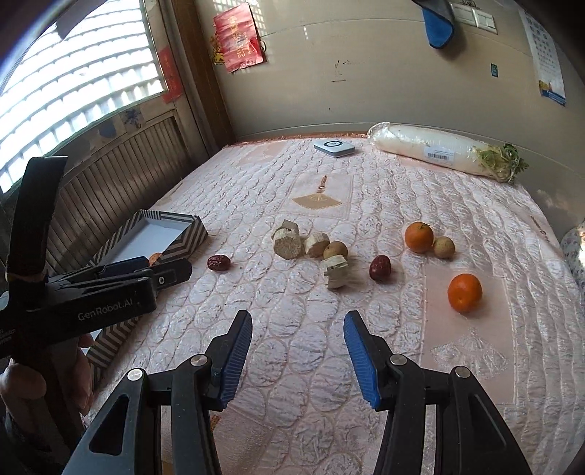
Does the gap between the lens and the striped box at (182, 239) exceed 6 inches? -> Yes
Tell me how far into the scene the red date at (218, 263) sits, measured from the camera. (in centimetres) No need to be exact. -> 25
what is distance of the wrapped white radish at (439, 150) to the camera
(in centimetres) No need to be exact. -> 33
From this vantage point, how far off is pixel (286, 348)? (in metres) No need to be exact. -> 0.17
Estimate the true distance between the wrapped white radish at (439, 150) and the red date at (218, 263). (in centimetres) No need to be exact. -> 41
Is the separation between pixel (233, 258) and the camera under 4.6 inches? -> No
